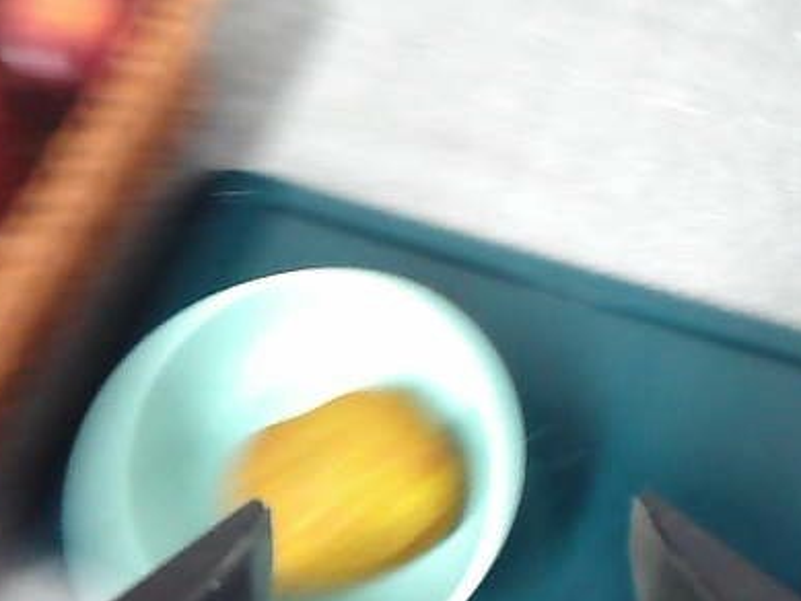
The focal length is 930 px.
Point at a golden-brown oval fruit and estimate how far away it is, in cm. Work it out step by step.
Pixel: (349, 486)
Endpoints: (317, 407), (390, 571)
Apparent size = sqrt((390 - 317)^2 + (571 - 407)^2) = 180 px
True size ≈ 5.1 cm
Depth = focal length * true size / apparent size = 930 * 5.1 / 180 = 26.4 cm
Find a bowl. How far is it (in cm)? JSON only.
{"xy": [173, 431], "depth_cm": 28.4}
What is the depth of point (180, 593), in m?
0.095
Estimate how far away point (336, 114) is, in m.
0.374
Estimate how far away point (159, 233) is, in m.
0.359
